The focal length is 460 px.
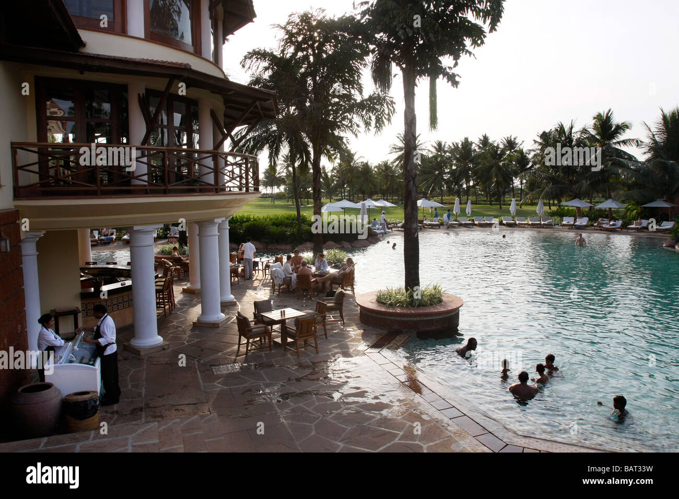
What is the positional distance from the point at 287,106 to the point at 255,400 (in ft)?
55.3

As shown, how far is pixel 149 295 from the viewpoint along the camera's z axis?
1171 cm

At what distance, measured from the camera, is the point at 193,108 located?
518 inches

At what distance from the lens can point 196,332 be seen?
13.7m

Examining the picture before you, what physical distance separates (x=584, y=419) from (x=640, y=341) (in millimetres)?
6172

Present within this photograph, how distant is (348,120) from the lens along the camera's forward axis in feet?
77.3

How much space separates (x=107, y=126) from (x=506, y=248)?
28.6 m

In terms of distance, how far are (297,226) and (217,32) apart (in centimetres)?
2085

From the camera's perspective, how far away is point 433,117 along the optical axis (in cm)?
1611

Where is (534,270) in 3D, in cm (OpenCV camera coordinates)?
(1035, 112, 2470)

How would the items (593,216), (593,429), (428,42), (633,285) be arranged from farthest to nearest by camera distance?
1. (593,216)
2. (633,285)
3. (428,42)
4. (593,429)

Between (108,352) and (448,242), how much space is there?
102 feet

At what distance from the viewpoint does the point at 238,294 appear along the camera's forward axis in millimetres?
19172

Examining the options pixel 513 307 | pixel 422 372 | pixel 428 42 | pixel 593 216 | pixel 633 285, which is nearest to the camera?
pixel 422 372

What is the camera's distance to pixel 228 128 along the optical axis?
19.1 m

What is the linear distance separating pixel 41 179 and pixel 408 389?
922 cm

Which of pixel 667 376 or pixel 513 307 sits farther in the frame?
pixel 513 307

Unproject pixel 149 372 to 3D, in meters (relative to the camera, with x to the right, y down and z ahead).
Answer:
(-4.35, 2.82, 10.63)

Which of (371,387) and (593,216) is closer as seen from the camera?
(371,387)

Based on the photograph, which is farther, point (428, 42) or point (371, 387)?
point (428, 42)

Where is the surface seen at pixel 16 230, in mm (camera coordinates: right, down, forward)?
(-6319, -363, 9086)

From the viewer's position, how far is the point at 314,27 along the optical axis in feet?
72.4

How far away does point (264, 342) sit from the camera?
12852 mm
